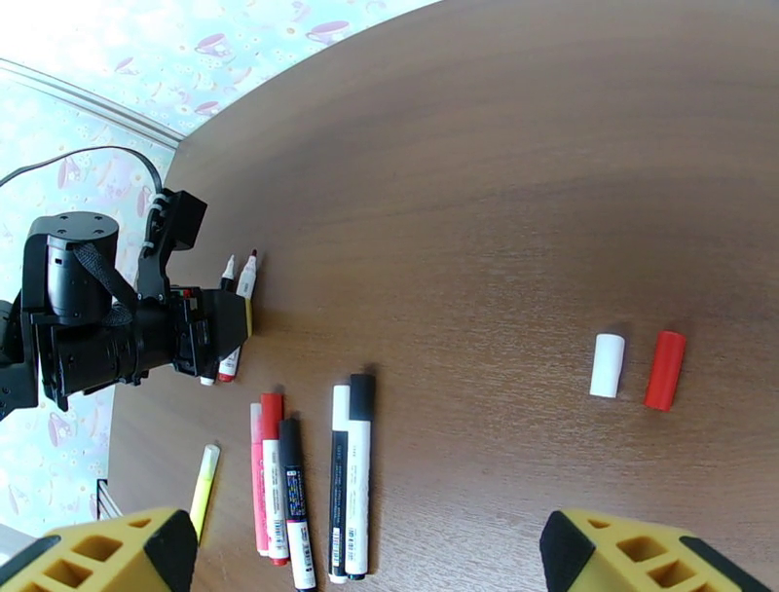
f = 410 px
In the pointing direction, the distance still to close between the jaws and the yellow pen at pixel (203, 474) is 7.9 inches.
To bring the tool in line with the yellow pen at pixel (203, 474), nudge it left.
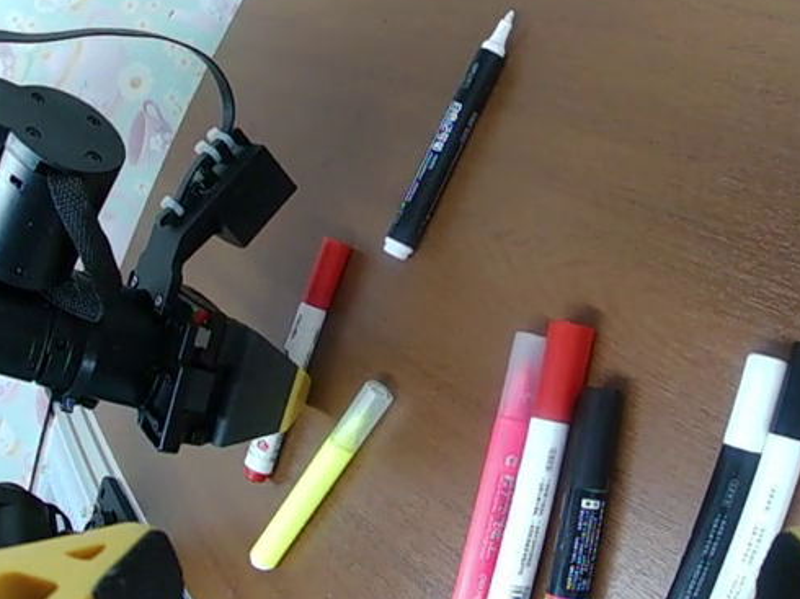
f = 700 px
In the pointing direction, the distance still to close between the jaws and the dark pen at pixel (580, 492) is 4.1 inches.
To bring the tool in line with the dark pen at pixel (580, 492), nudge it right.
